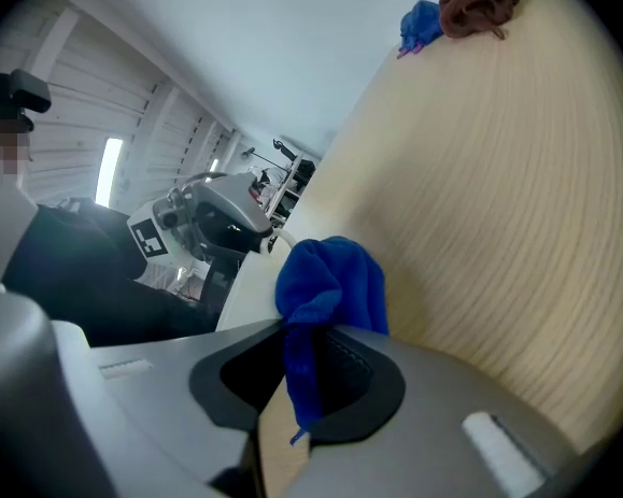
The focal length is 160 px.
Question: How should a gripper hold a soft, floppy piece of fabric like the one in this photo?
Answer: Pinch a fold firmly

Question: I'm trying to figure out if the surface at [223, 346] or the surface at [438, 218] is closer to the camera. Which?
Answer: the surface at [223, 346]

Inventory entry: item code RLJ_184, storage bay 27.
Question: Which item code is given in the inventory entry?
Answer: The item code is RLJ_184.

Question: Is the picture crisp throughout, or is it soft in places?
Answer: The picture is somewhat soft and blurry, especially towards the background.

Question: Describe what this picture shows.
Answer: A gripper holds a piece of blue fabric at a light wood-grain surface, with more blue and brown fabric further away and another gripper-like device to the left.

